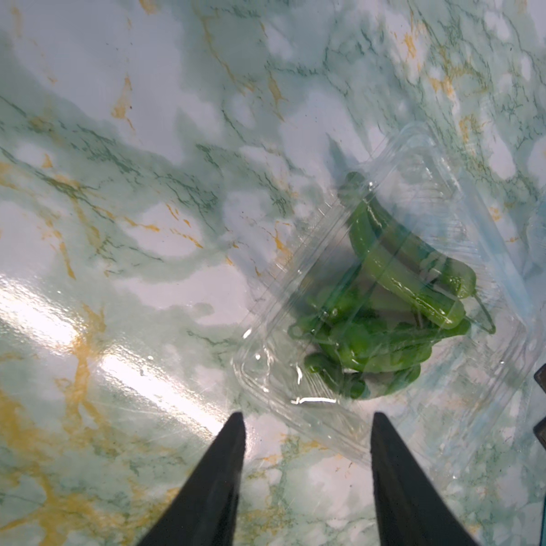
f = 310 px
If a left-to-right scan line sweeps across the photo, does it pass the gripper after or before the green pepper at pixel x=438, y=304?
before
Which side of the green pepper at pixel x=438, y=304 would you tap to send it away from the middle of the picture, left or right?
left
